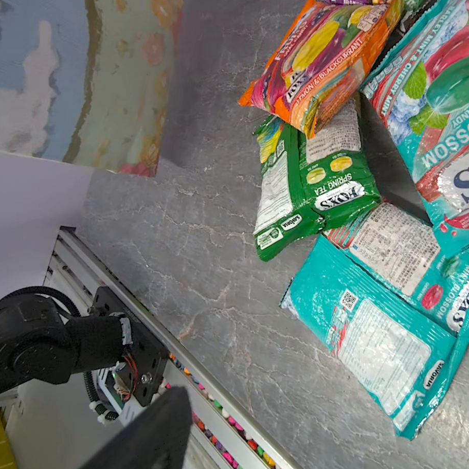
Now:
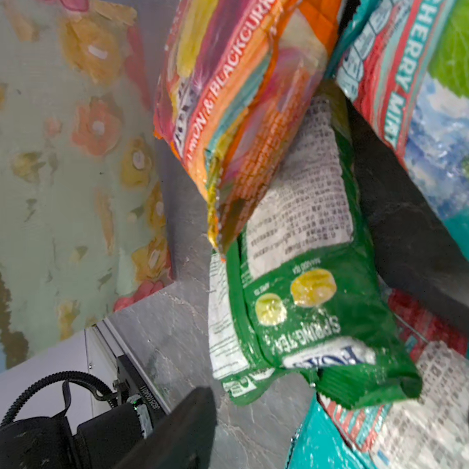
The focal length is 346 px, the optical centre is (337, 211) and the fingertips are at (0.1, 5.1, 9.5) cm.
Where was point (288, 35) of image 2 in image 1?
[355, 65]
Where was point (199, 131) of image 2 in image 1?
[309, 90]
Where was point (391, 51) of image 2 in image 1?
[390, 81]
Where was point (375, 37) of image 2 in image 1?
[384, 75]
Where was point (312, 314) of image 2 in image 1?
[338, 174]
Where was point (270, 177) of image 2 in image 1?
[330, 118]
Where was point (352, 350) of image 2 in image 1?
[354, 189]
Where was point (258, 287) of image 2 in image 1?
[311, 167]
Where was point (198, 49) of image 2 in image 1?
[311, 61]
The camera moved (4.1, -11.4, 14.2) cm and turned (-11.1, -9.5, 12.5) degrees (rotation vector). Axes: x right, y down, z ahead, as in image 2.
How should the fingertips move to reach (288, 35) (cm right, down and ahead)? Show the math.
In image 1: (355, 65)
Lens distortion: small
Without the rotation = (355, 65) rotated by (11.1, 9.5, -12.5) degrees = (374, -32)
Parallax in x = 374 - 288 = 86 px
Pixels from centre = 374 - 337 = 37 px
Depth = (focal length × move right - pixels from centre × move ahead) / parallax = (346 × 4.1 - 37 × 14.2) / 86 = (1418.6 - 525.4) / 86 = 893.2 / 86 = 10.4 cm
Right of the camera ≈ -1.5 cm
Down from the camera ≈ -4.9 cm
From the fingertips = (right, down, depth) - fingertips = (-1.5, -4.9, 10.4) - (0.1, 5.1, 9.5) = (-1.6, -10.0, 0.9) cm
Would closing now pinch that exact spot? no
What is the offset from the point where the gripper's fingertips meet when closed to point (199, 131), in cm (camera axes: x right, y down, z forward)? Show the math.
In image 1: (309, 90)
Lens distortion: small
Without the rotation = (309, 90) rotated by (11.1, 9.5, -12.5) degrees = (331, 13)
Parallax in x = 331 - 199 = 132 px
Pixels from centre = 331 - 337 = -6 px
Depth = (focal length × move right - pixels from centre × move ahead) / parallax = (346 × 4.1 - (-6) × 14.2) / 132 = (1418.6 - (-85.2)) / 132 = 1503.8 / 132 = 11.4 cm
Right of the camera ≈ -4.6 cm
Down from the camera ≈ -2.4 cm
From the fingertips = (right, down, depth) - fingertips = (-4.6, -2.4, 11.4) - (0.1, 5.1, 9.5) = (-4.7, -7.5, 1.9) cm
Would closing now pinch that exact spot? no
